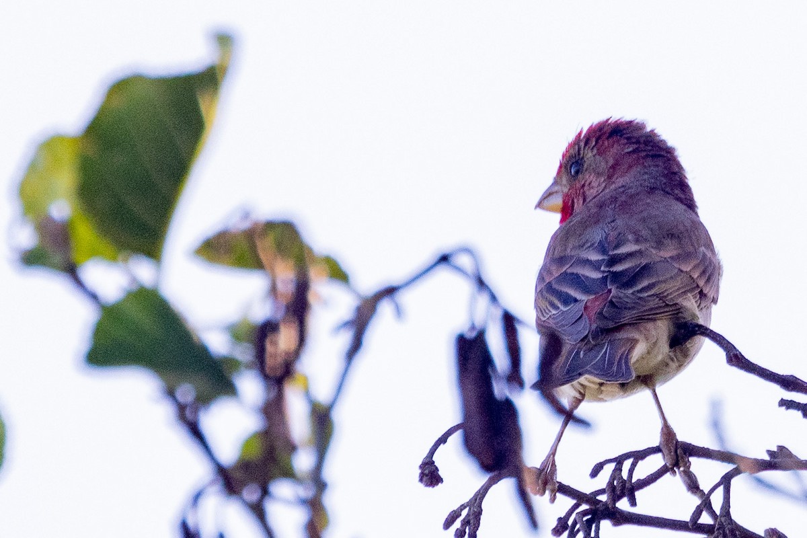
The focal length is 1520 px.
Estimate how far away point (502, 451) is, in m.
0.358
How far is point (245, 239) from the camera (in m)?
0.367
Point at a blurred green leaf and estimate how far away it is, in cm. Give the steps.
Location: (124, 166)
Edge pixels: (32, 263), (231, 42)
Apparent size = √((231 - 32)² + (263 - 42)²) = 297 px
Real size ≈ 7.0 cm
Depth = focal length · real size / apparent size = 1520 · 7.0 / 297 = 35.8 cm
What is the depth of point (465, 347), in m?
0.374
